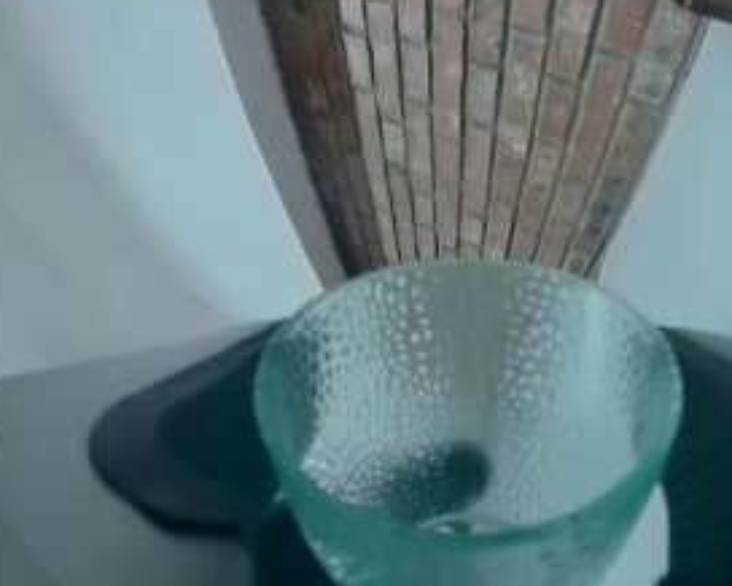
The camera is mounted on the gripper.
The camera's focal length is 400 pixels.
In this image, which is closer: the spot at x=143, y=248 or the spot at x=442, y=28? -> The spot at x=442, y=28.
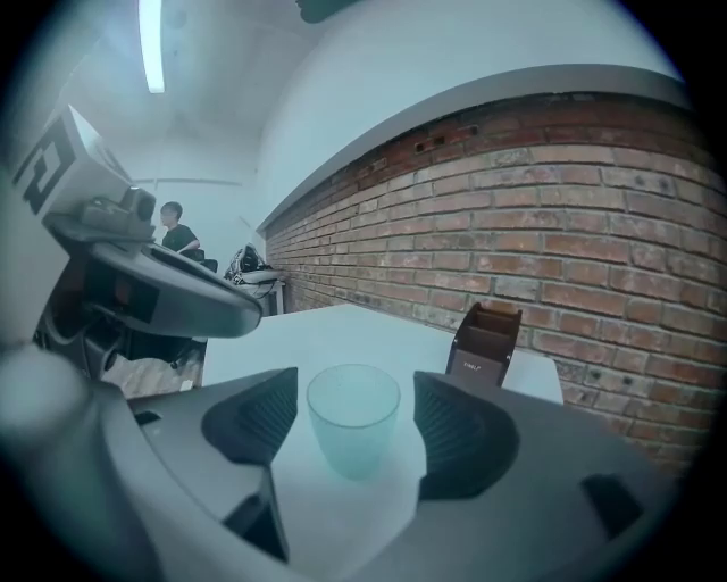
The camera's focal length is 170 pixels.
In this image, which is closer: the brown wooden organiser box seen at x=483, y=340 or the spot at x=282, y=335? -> The brown wooden organiser box seen at x=483, y=340.
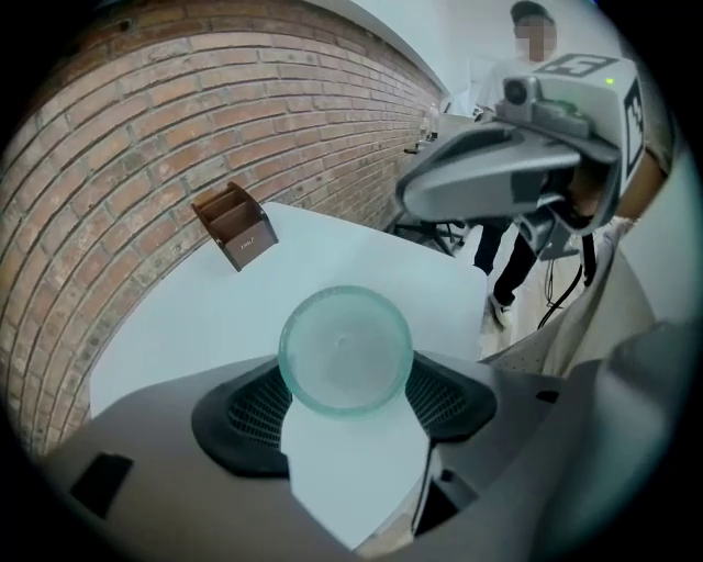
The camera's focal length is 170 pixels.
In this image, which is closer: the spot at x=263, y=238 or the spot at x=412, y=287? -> The spot at x=412, y=287.
